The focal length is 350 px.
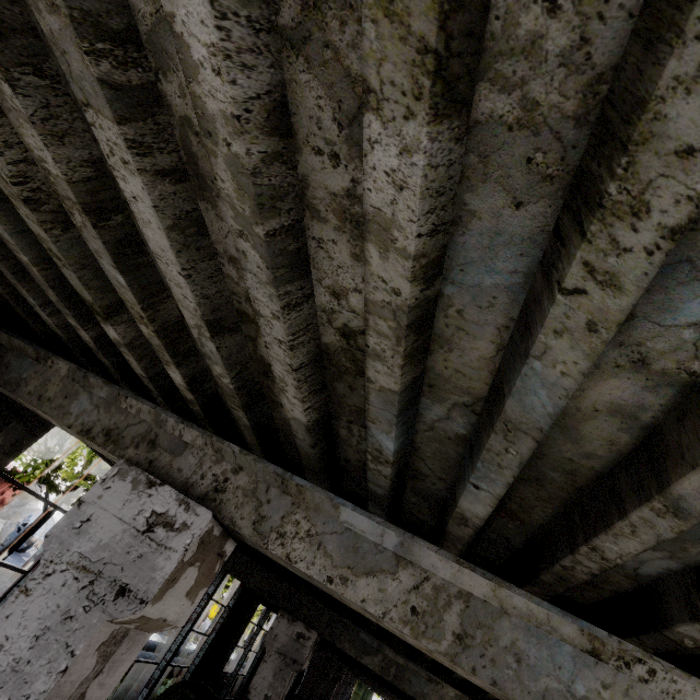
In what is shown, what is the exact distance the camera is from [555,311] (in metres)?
0.89

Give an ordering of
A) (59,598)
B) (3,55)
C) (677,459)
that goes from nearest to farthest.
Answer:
(677,459) < (3,55) < (59,598)

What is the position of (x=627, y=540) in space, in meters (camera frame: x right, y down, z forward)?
(1.08, 0.75, 1.37)

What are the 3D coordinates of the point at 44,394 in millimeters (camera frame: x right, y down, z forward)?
(-2547, 369, 2916)

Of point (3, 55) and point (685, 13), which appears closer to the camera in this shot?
point (685, 13)

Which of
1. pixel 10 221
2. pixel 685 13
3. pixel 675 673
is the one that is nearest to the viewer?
pixel 685 13

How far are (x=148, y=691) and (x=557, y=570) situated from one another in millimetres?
10941

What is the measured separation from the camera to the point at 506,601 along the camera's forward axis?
174cm

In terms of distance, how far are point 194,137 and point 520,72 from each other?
1061mm

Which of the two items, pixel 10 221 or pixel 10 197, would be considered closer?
pixel 10 197

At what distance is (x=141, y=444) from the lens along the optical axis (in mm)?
2537

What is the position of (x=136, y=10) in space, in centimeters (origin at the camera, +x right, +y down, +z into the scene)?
(-64, -101, 104)

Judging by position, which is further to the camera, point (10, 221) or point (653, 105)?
point (10, 221)

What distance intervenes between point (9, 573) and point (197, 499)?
2109 cm

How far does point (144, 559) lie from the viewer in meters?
1.94

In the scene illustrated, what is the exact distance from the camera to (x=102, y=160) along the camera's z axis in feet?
5.11

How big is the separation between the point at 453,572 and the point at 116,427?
8.23 ft

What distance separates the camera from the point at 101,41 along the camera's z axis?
103cm

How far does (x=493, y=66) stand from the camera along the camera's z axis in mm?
759

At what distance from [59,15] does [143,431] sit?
2.33 metres

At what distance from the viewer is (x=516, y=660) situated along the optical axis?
1657 millimetres

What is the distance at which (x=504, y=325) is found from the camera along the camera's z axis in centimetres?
117

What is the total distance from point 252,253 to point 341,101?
1.84ft
